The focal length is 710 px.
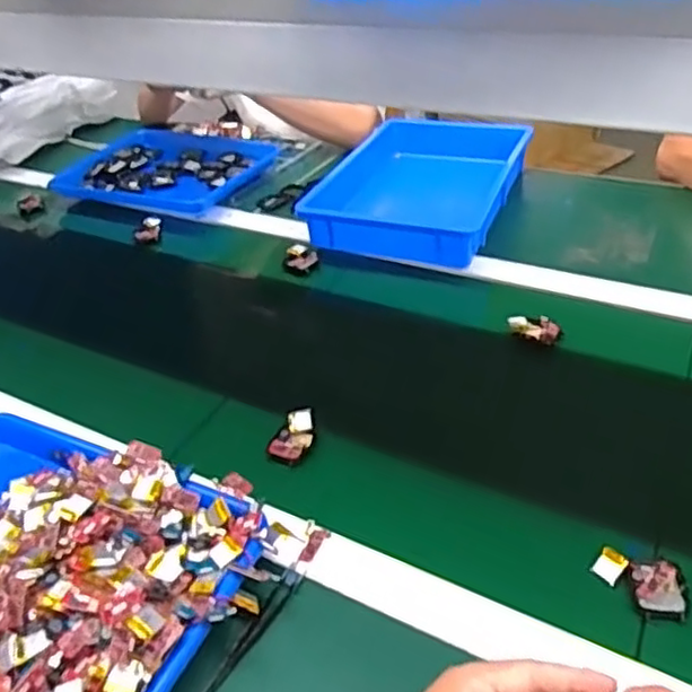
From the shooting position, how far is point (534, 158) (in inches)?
94.80

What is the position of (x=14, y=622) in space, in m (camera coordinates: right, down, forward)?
(-0.212, 0.173, 0.480)

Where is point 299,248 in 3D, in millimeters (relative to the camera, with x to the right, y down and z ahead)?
(-60, -129, 909)

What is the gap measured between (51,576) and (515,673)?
31.3 centimetres

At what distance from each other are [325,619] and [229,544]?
3.57 inches

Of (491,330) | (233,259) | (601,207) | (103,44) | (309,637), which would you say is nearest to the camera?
(103,44)

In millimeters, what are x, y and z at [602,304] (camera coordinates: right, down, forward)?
(291, -50, 802)

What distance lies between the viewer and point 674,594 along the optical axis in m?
0.512

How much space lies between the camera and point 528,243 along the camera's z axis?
43.67 inches

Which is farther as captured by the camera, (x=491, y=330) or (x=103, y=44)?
(x=491, y=330)

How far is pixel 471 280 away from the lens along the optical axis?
85.4 centimetres

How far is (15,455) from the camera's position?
0.704m

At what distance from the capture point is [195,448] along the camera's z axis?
2.176 feet

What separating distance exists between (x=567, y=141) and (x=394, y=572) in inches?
83.67

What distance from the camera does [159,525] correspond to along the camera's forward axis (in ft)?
1.807

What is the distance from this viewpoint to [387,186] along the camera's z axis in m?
1.149

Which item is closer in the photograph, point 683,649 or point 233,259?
point 683,649

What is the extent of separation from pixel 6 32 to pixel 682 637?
588mm

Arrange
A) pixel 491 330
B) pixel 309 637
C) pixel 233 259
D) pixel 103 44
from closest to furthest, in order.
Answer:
pixel 103 44, pixel 309 637, pixel 491 330, pixel 233 259

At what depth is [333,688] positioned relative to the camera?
1.797 ft

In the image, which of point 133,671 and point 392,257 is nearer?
point 133,671

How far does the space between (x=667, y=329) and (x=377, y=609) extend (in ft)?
1.402

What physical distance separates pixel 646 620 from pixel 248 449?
337mm
